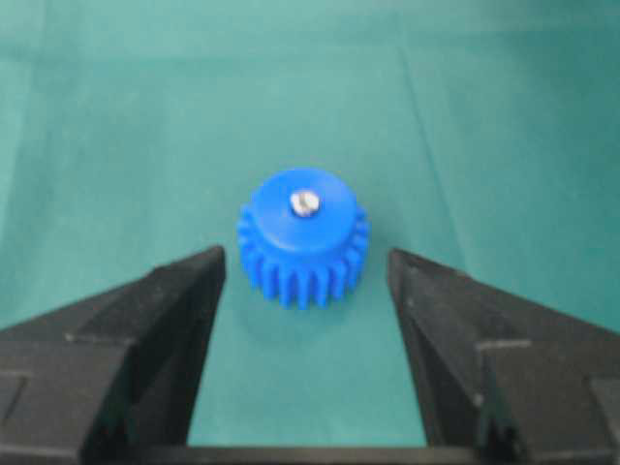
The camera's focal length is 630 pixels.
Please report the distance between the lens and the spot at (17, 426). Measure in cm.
7.9 cm

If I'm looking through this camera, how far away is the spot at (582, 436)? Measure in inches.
3.1 in

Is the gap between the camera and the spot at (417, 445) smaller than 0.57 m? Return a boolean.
true

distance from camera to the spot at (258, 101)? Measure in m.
0.393 m

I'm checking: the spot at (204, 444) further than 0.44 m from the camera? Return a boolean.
false

